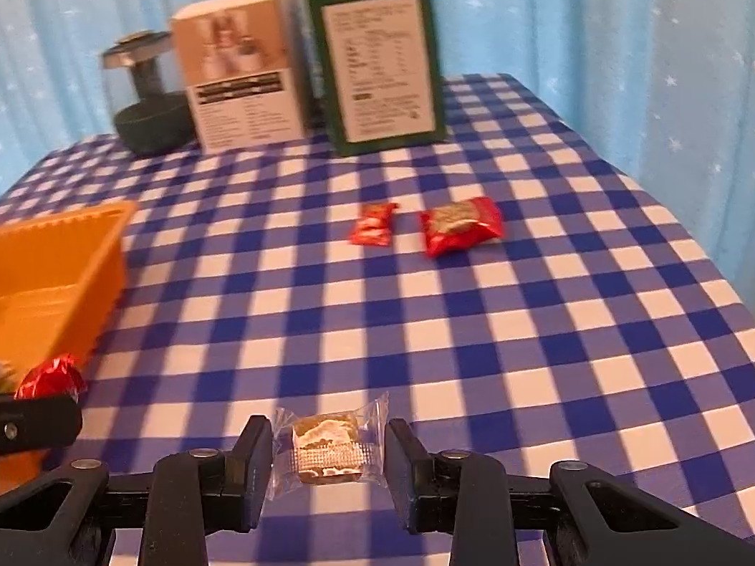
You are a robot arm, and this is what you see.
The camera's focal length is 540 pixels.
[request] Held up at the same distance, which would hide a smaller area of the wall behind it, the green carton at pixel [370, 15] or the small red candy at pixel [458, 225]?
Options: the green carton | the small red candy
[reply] the small red candy
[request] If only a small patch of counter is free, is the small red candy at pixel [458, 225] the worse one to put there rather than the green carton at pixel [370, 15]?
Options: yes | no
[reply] no
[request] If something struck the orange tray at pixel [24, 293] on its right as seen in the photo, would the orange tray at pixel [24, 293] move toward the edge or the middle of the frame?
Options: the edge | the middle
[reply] the edge
